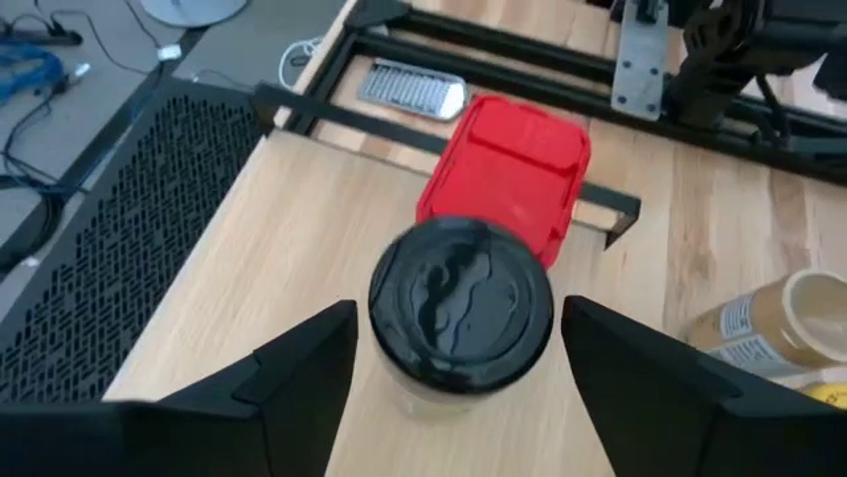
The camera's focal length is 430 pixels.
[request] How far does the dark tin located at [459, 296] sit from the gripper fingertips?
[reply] 1.1 cm
